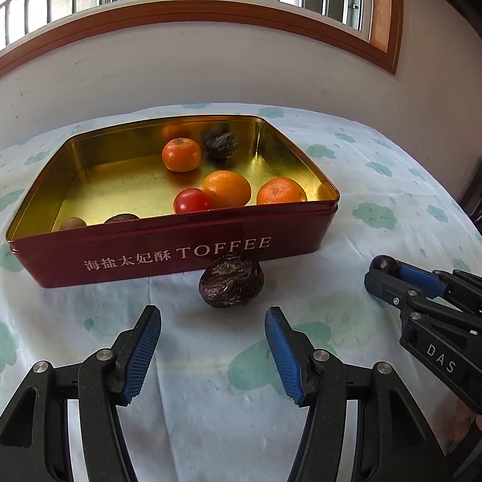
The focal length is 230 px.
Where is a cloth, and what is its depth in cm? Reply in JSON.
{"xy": [211, 414], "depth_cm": 9.8}
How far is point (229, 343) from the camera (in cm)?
12.5
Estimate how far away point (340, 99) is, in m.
0.52
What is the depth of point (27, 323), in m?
0.12
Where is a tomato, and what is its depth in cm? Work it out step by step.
Pixel: (191, 200)
Endpoints: (173, 202), (210, 197)
Size in the image = sqrt((210 - 173)**2 + (202 - 197)**2) = 37 px
Physical size ~ 2.7 cm
Distance = focal length * physical size / size in the image = 230 * 2.7 / 37 = 16.8 cm
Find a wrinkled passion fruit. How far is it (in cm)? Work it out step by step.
Pixel: (234, 278)
Endpoints: (203, 298), (259, 265)
Size in the image = sqrt((259 - 203)**2 + (298 - 265)**2) = 65 px
Physical size ~ 3.6 cm
Distance = focal length * physical size / size in the image = 230 * 3.6 / 65 = 12.7 cm
